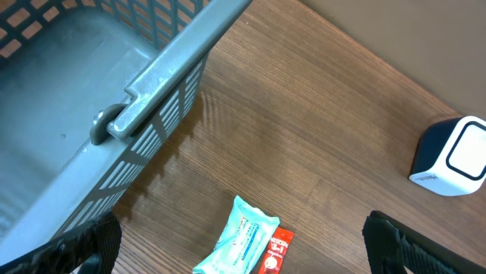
[request] Find the gripper displacement, left-right and up-down in the camera view, that aligns it with the light blue wipes pack.
Options: 11 mm right, then 207 mm up | 11 mm right, then 207 mm down
[reply] 11 mm right, then 207 mm down
[request] Gripper vs the grey plastic basket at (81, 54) in the camera picture: move up or move down to point straight at it?
Options: up | down
[reply] up
[request] To get my fingers lined up with the grey plastic basket, which way and how far do I move sideways?
Options: 242 mm right | 242 mm left
[reply] 242 mm left
[request] How far is it, along the gripper's heading, from the fingertips to the grey plastic basket?
Options: 89 mm | 311 mm | 47 mm | 166 mm
[reply] 311 mm
[request] If we only count the gripper's forward direction, how far is the light blue wipes pack from the fingertips?
Options: 197 mm | 108 mm
[reply] 197 mm
